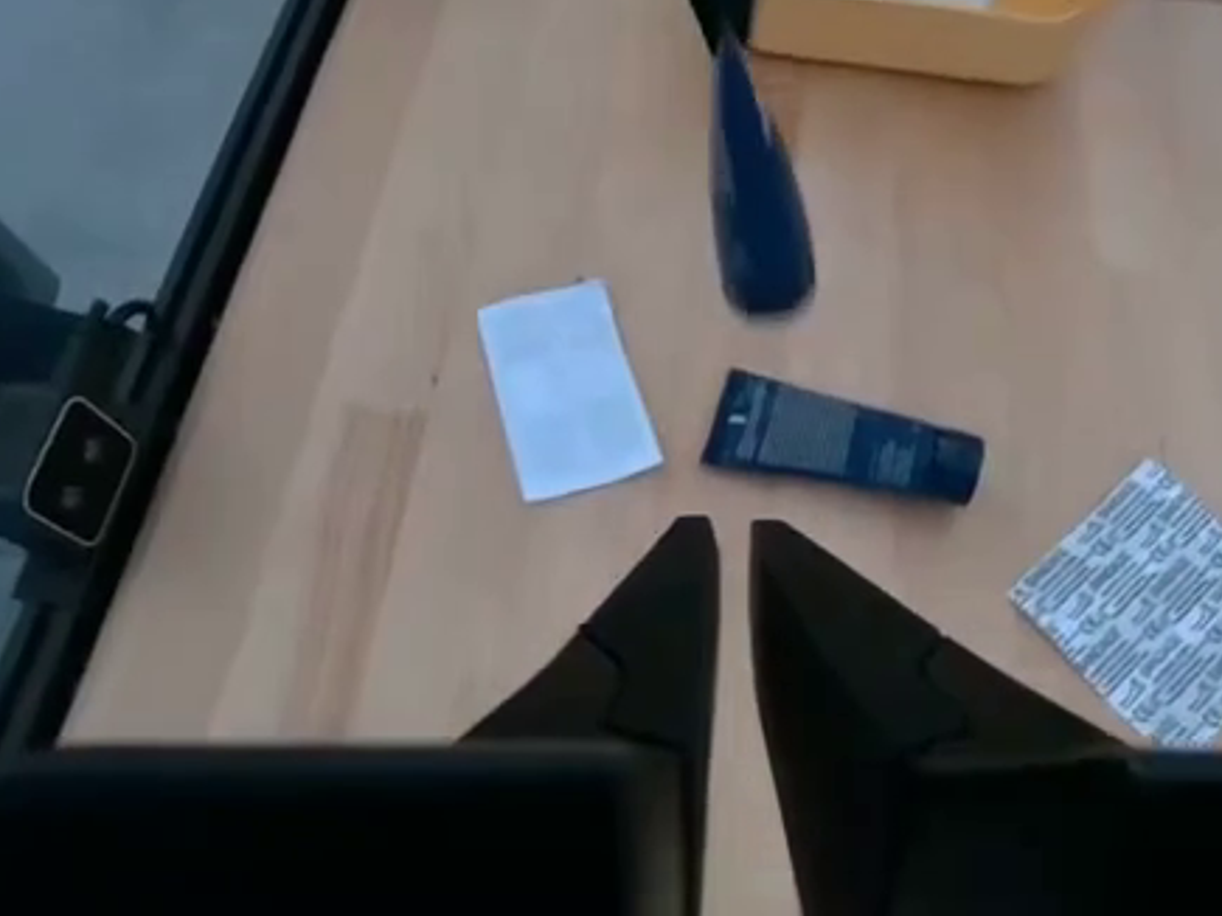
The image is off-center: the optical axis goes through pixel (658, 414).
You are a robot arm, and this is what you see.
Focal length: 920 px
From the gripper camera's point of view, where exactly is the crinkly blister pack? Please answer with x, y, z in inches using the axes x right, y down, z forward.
(7.7, 3.0, 13.7)
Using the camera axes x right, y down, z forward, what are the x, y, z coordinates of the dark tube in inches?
(2.9, 0.5, 13.8)
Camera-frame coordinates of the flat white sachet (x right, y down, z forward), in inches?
(-1.4, -0.3, 14.6)
